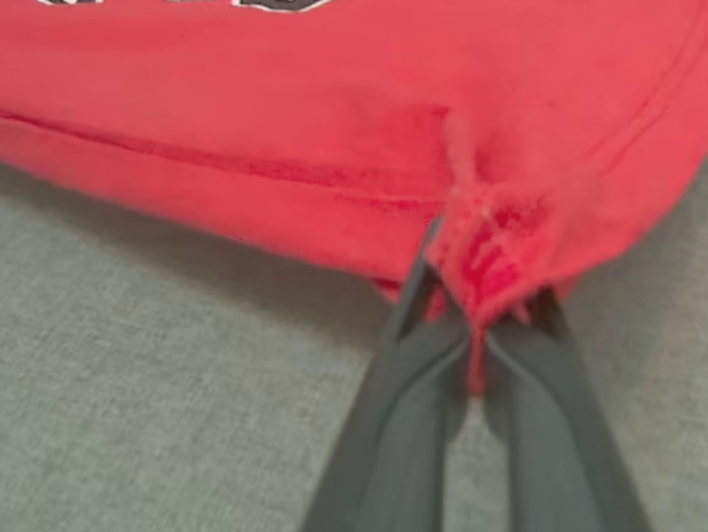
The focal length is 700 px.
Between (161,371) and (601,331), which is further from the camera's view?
(161,371)

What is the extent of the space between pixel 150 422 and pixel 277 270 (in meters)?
0.046

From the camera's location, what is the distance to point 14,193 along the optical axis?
25.2 cm

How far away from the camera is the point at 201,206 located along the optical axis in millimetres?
168

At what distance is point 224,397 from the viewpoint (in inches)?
6.74

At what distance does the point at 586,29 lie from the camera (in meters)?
0.171

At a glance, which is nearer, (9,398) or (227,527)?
(227,527)

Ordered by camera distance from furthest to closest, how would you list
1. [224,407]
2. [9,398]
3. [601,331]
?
[9,398]
[224,407]
[601,331]

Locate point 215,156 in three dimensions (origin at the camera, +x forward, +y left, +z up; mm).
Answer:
(168, 32, 26)

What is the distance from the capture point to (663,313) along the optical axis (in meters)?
0.142

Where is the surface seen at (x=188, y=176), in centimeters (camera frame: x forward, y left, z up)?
(17.3, 3.8, 2.2)

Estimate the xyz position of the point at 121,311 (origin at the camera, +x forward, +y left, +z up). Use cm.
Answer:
(20.0, 6.0, -1.1)

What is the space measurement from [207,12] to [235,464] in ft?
0.482

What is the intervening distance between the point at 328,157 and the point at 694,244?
0.085 meters

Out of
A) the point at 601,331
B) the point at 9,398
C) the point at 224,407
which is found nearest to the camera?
the point at 601,331

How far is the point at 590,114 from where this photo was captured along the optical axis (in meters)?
0.146

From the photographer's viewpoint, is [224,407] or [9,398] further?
[9,398]

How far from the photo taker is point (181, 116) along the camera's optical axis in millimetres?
182

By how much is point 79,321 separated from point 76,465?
0.042 meters

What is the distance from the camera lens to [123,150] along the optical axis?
0.185 m

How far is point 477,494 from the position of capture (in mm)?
134

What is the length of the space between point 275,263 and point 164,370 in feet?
0.120
